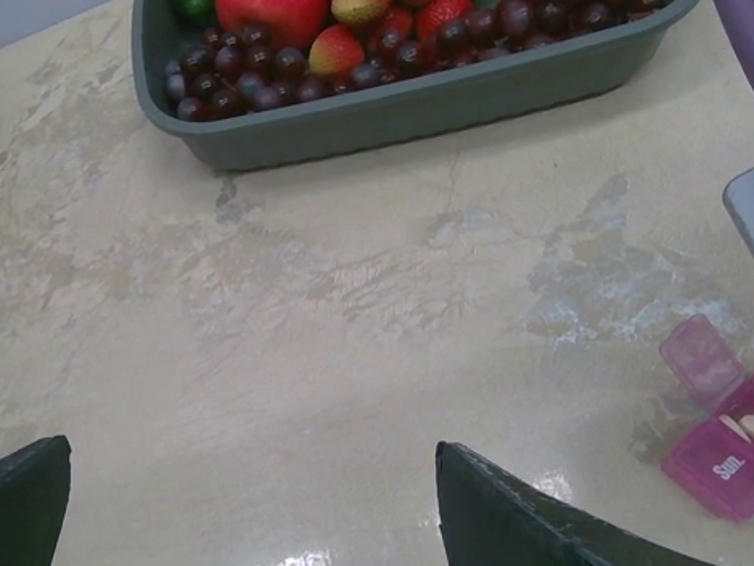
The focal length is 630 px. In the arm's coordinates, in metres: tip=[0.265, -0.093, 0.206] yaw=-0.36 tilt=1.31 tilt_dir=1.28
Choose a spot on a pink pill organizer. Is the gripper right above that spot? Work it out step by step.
Pink pill organizer: pixel (733, 475)
Spot straight below the gripper: (366, 561)
Error right in the picture ~ 0.167 m
Error up in the picture ~ 0.027 m
Picture right, in the arm's axes = (cos(yaw), sin(yaw)) = (cos(-0.36), sin(-0.36)) = (0.936, -0.352)
Picture up, in the arm's axes = (-sin(yaw), cos(yaw)) = (0.352, 0.936)
Move = error right * picture right + error up * picture up = 0.167 * (0.936, -0.352) + 0.027 * (0.352, 0.936) = (0.166, -0.034) m
Target = tip + move = (0.265, -0.093) + (0.166, -0.034) = (0.431, -0.127) m
Distance to move = sqrt(0.166**2 + (-0.034)**2) = 0.169 m
Lined up (within 0.02 m)? 0.169 >= 0.02, so no
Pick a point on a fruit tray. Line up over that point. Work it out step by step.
Fruit tray: pixel (561, 73)
Spot straight below the gripper: (366, 561)
Error right in the picture ~ 0.137 m
Error up in the picture ~ 0.259 m
Picture right, in the arm's axes = (cos(yaw), sin(yaw)) = (cos(-0.36), sin(-0.36)) = (0.936, -0.352)
Picture up, in the arm's axes = (-sin(yaw), cos(yaw)) = (0.352, 0.936)
Move = error right * picture right + error up * picture up = 0.137 * (0.936, -0.352) + 0.259 * (0.352, 0.936) = (0.219, 0.194) m
Target = tip + move = (0.265, -0.093) + (0.219, 0.194) = (0.484, 0.101) m
Distance to move = sqrt(0.219**2 + 0.194**2) = 0.293 m
Already lined up (within 0.02 m)? 0.293 >= 0.02, so no
